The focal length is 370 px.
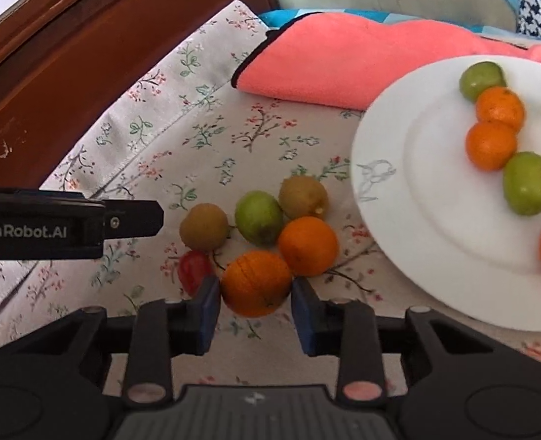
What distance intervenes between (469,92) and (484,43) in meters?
0.079

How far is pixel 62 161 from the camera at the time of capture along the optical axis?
30.6 centimetres

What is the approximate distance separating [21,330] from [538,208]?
0.365 meters

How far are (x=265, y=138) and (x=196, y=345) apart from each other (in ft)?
0.676

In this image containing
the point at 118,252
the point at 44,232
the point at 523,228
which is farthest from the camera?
the point at 118,252

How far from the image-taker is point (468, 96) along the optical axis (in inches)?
8.36

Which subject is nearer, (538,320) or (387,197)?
(538,320)

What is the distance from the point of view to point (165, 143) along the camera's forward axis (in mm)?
321

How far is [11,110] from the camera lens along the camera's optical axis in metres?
0.265

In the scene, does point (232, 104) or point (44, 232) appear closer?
point (44, 232)

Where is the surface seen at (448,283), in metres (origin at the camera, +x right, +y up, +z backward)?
(0.082, -0.030, -0.153)

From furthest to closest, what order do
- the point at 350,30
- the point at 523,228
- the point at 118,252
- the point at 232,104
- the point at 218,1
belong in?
1. the point at 218,1
2. the point at 232,104
3. the point at 350,30
4. the point at 118,252
5. the point at 523,228

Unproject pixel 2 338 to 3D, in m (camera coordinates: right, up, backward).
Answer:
(-0.229, -0.107, -0.244)

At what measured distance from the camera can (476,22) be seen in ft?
0.986

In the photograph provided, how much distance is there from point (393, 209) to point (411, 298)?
4.8 cm

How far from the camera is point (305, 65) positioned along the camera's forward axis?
0.275 meters

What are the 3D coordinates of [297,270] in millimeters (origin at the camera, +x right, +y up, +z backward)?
(14, -25, -183)

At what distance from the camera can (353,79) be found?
0.843ft

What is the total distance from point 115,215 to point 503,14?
393mm

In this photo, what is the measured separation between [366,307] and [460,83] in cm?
19.9

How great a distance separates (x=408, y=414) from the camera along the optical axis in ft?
0.169

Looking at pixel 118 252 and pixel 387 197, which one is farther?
pixel 118 252

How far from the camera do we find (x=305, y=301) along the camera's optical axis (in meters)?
0.111
